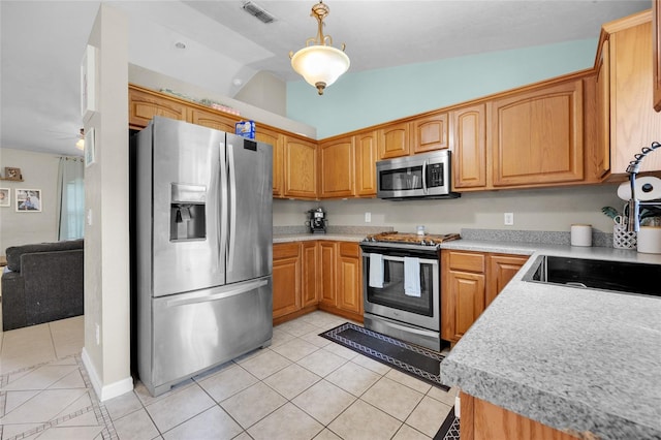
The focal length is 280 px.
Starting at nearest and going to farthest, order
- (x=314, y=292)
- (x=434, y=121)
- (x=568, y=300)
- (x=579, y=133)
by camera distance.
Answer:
(x=568, y=300)
(x=579, y=133)
(x=434, y=121)
(x=314, y=292)

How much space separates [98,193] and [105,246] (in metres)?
0.38

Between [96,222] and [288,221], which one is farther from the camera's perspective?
[288,221]

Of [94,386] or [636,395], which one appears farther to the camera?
[94,386]

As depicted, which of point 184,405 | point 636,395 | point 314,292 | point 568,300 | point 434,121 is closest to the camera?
point 636,395

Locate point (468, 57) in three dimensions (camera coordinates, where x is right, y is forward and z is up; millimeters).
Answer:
(1415, 2869, 1669)

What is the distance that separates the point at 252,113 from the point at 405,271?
8.48 ft

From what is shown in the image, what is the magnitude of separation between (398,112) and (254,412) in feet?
10.8

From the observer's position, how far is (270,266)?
2.57 m

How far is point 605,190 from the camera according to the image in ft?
7.48

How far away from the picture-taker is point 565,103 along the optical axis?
220 cm

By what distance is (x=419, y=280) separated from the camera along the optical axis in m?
2.58

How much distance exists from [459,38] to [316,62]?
1.49 meters

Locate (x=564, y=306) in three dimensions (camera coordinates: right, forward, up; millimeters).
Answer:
(664, 794, -245)

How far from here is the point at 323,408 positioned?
1.78 m

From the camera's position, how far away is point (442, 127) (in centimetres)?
279

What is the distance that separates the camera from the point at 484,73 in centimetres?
280

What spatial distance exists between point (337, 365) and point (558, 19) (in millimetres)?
3201

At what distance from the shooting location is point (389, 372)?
2.18 meters

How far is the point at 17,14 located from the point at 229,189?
2663mm

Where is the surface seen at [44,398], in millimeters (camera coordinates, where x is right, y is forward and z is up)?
(-1919, 1879, -1197)

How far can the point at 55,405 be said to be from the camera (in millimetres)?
1805

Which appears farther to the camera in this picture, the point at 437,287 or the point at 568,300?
the point at 437,287
